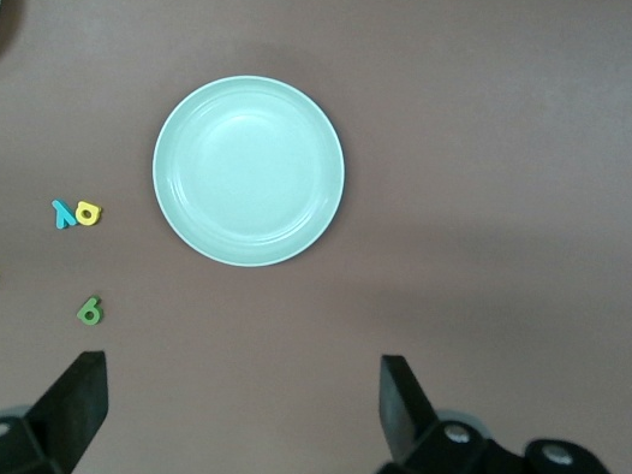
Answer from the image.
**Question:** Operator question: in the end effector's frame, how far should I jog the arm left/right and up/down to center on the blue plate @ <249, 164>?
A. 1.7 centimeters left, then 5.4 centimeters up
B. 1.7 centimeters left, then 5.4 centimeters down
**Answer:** A.

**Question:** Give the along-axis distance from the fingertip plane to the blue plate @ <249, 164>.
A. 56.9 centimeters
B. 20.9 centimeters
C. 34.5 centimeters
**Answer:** C.

